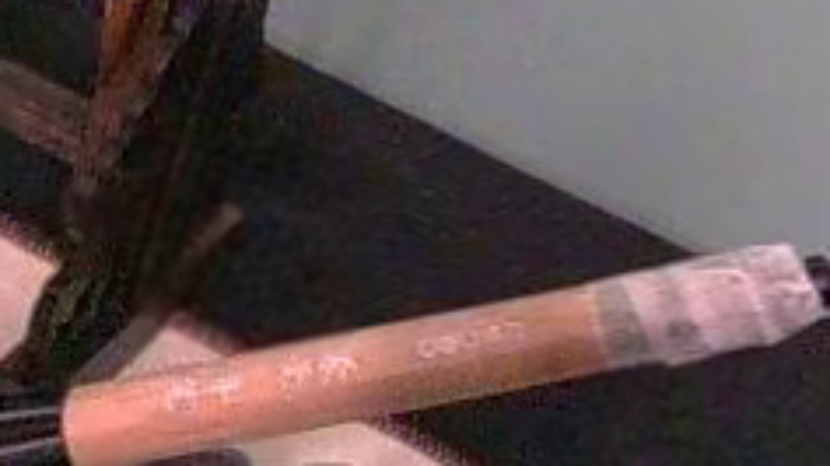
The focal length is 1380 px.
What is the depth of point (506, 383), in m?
0.205
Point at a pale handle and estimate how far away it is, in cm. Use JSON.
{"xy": [744, 299], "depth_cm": 20.1}
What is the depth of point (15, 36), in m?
0.314
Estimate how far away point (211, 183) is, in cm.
33.8
